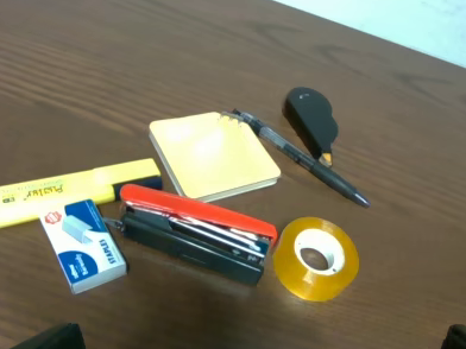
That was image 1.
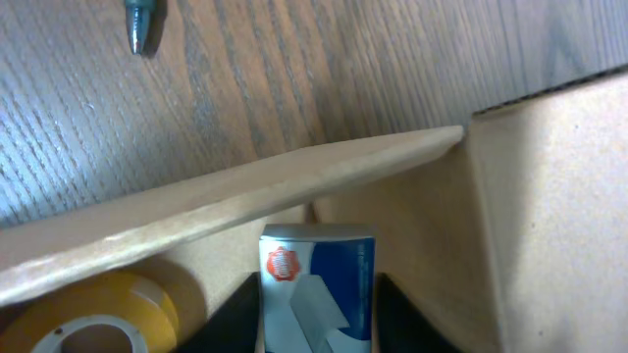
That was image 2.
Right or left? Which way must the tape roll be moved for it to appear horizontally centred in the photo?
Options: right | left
right
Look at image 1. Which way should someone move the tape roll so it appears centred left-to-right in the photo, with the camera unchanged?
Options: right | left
left
